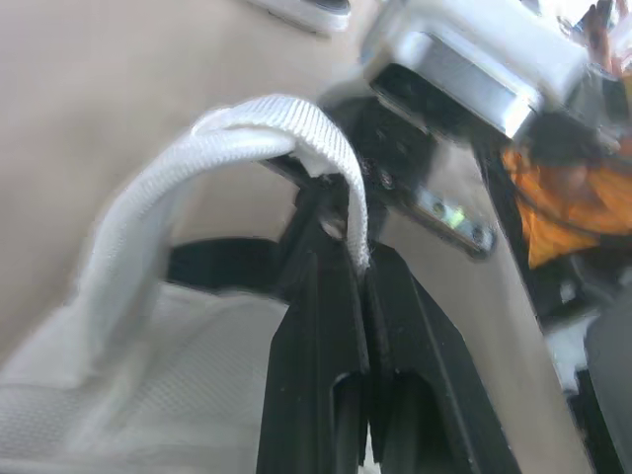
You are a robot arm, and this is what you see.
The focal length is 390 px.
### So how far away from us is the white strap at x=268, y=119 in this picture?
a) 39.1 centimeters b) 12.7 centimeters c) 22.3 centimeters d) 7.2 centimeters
d)

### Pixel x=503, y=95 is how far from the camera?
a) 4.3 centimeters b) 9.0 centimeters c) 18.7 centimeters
b)

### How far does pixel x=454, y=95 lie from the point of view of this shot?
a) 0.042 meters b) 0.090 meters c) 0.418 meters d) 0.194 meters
b)

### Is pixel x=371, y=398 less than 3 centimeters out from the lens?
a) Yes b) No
b)

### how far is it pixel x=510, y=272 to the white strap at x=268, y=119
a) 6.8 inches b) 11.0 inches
b)

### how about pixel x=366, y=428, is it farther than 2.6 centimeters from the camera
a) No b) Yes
b)

